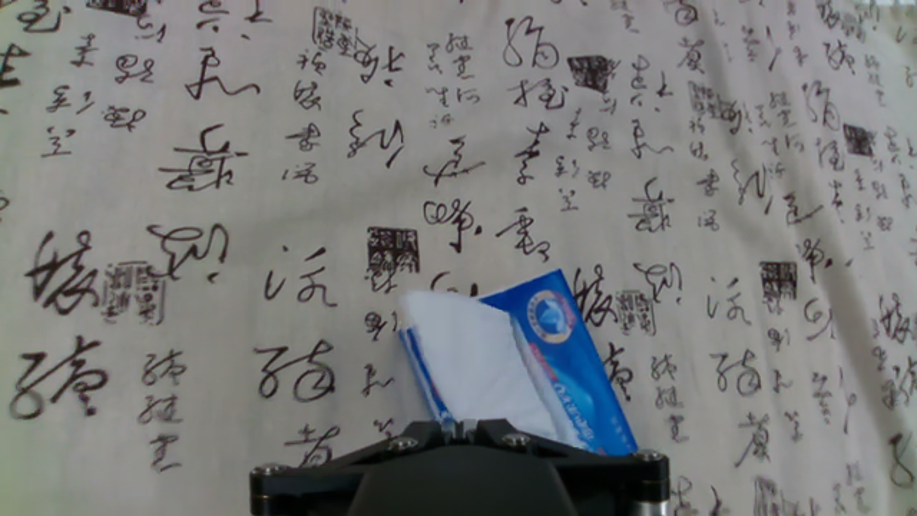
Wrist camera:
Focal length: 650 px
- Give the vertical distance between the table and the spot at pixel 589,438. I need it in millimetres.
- approx. 47 millimeters
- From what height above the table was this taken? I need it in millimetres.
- approx. 346 millimeters
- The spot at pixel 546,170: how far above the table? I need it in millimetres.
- approx. 0 millimeters
